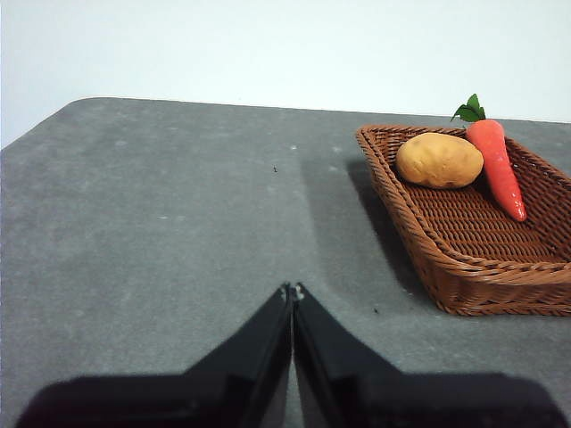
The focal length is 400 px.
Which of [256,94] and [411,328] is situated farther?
[256,94]

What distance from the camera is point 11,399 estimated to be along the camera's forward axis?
8.80 inches

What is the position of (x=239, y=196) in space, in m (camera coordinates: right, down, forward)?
(-0.058, -0.020, 0.443)

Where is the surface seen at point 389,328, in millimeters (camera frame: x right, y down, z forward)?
(70, 83, 294)

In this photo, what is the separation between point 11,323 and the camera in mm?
269

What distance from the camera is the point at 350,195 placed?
467 millimetres

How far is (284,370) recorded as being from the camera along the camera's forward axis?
11.3cm

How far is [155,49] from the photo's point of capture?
689mm

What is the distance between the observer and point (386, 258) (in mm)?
368

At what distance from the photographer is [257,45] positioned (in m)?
0.698

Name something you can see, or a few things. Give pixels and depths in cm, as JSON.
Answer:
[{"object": "rounded yellow-orange potato", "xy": [438, 159], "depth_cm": 44.0}, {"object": "carrot", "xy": [499, 164], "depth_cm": 44.3}]

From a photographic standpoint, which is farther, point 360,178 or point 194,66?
point 194,66

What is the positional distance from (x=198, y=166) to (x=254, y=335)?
16.91 inches

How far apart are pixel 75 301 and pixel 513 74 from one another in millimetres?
801

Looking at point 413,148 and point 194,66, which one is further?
point 194,66

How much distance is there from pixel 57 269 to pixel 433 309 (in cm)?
29.3

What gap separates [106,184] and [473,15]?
65.2 centimetres

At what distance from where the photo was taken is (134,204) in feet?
1.345
